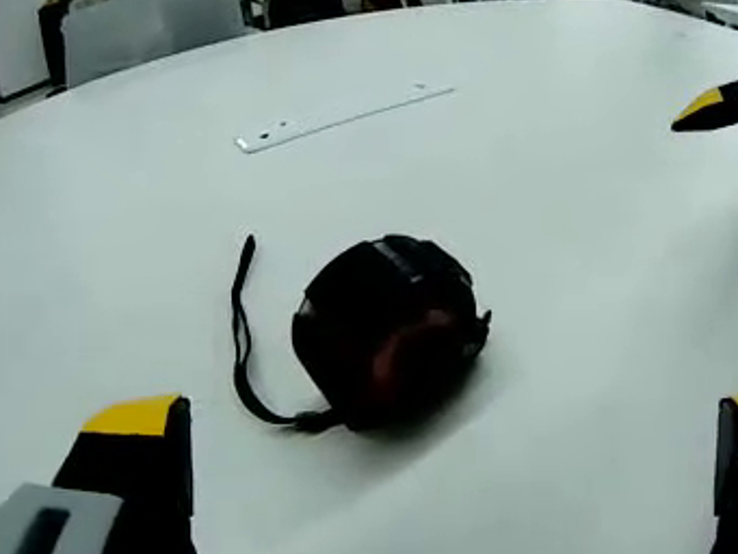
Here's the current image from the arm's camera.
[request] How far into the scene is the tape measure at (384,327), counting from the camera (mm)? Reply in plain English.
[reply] In camera coordinates, the tape measure at (384,327) has a depth of 178 millimetres.
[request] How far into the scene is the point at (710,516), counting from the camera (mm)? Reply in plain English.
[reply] In camera coordinates, the point at (710,516) has a depth of 151 millimetres.
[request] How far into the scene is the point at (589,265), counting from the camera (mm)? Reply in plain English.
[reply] In camera coordinates, the point at (589,265) has a depth of 292 millimetres.
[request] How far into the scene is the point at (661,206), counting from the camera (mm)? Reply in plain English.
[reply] In camera coordinates, the point at (661,206) has a depth of 335 millimetres.
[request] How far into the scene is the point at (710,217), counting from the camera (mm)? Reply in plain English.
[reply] In camera coordinates, the point at (710,217) has a depth of 316 millimetres.
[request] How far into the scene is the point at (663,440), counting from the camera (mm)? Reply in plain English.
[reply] In camera coordinates, the point at (663,440) has a depth of 188 millimetres.
